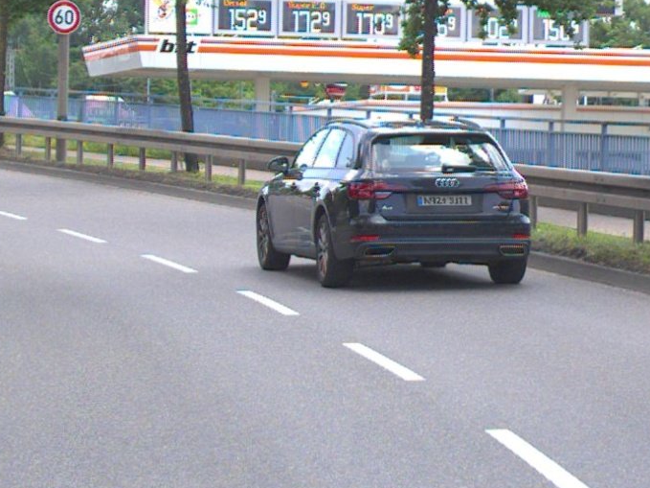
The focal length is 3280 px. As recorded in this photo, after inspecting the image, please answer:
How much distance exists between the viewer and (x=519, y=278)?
2789cm

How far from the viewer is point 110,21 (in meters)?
59.0

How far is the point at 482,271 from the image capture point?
28768 millimetres

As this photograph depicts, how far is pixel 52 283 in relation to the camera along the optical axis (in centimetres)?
2756

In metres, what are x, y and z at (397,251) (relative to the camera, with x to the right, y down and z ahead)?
(0.60, 0.06, 27.34)

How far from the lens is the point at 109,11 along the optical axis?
58.7 meters

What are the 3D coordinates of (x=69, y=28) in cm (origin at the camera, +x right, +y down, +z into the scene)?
(-495, -415, 6363)

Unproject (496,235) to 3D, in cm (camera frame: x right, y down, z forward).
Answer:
(140, -7, 2694)

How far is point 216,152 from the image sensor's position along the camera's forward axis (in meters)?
52.4

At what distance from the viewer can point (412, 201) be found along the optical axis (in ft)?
88.3

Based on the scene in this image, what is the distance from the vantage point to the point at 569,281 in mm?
27323

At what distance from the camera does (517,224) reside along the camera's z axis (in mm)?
26964

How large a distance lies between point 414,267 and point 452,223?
8.69 feet
